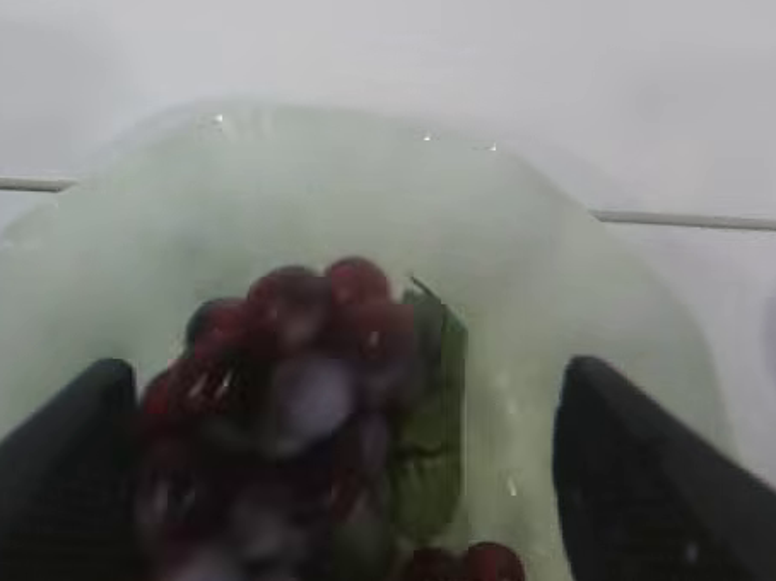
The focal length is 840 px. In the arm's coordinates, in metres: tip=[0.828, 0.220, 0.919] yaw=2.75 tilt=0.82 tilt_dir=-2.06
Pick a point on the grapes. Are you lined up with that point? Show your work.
Grapes: at (298, 392)
Spot straight below the gripper: (307, 484)
Error right in the picture ≈ -0.003 m
Error up in the picture ≈ 0.016 m
Picture right, in the arm's axes = (cos(yaw), sin(yaw)) = (cos(2.75), sin(2.75)) = (-0.924, 0.382)
Picture up, in the arm's axes = (-sin(yaw), cos(yaw)) = (-0.382, -0.924)
Move = error right · picture right + error up · picture up = -0.003 · (-0.924, 0.382) + 0.016 · (-0.382, -0.924) = (-0.003, -0.016) m
Target = tip + move = (0.828, 0.220) + (-0.003, -0.016) = (0.825, 0.204) m
Length of the move = √((-0.003)² + (-0.016)²) = 0.016 m
Lined up (within 0.02 m)? 0.016 < 0.02, so yes
